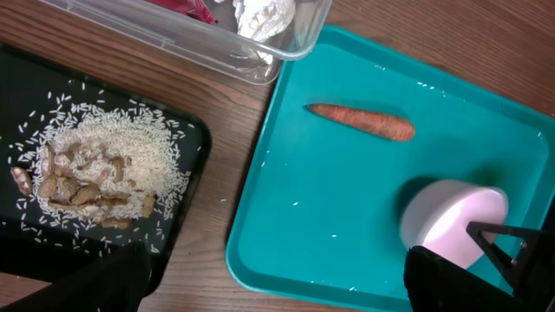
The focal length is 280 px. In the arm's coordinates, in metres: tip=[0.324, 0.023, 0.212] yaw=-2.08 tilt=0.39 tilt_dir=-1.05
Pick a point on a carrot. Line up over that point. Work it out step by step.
Carrot: at (386, 126)
Going straight down, the gripper lands at: (235, 163)
Offset right in the image ≈ 0.162 m
Offset up in the image ≈ 0.042 m
Image right, in the arm's axes = (cos(yaw), sin(yaw)) = (cos(-2.08), sin(-2.08)) = (-0.487, -0.873)
Image up, in the arm's axes = (-sin(yaw), cos(yaw)) = (0.873, -0.487)
Move = offset right * image right + offset up * image up = 0.162 * (-0.487, -0.873) + 0.042 * (0.873, -0.487) = (-0.042, -0.162) m
New position = tip + move = (0.324, 0.023) + (-0.042, -0.162) = (0.282, -0.139) m
Length of the move = sqrt((-0.042)^2 + (-0.162)^2) = 0.167 m
Lined up already (within 0.02 m)? 0.167 >= 0.02, so no
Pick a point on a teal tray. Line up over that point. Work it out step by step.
Teal tray: at (316, 250)
Going straight down, the gripper lands at: (235, 163)
Offset right in the image ≈ 0.094 m
Offset up in the image ≈ -0.108 m
Image right, in the arm's axes = (cos(yaw), sin(yaw)) = (cos(-2.08), sin(-2.08)) = (-0.487, -0.873)
Image up, in the arm's axes = (-sin(yaw), cos(yaw)) = (0.873, -0.487)
Move = offset right * image right + offset up * image up = 0.094 * (-0.487, -0.873) + (-0.108) * (0.873, -0.487) = (-0.140, -0.029) m
New position = tip + move = (0.324, 0.023) + (-0.140, -0.029) = (0.184, -0.006) m
Length of the move = sqrt((-0.140)^2 + (-0.029)^2) = 0.143 m
Lined up already (within 0.02 m)? 0.143 >= 0.02, so no
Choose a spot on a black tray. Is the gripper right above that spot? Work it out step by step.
Black tray: at (33, 77)
Going straight down, the gripper lands at: (235, 163)
Offset right in the image ≈ -0.182 m
Offset up in the image ≈ 0.085 m
Image right, in the arm's axes = (cos(yaw), sin(yaw)) = (cos(-2.08), sin(-2.08)) = (-0.487, -0.873)
Image up, in the arm's axes = (-sin(yaw), cos(yaw)) = (0.873, -0.487)
Move = offset right * image right + offset up * image up = -0.182 * (-0.487, -0.873) + 0.085 * (0.873, -0.487) = (0.163, 0.117) m
New position = tip + move = (0.324, 0.023) + (0.163, 0.117) = (0.487, 0.140) m
Length of the move = sqrt(0.163^2 + 0.117^2) = 0.201 m
Lined up (within 0.02 m)? 0.201 >= 0.02, so no
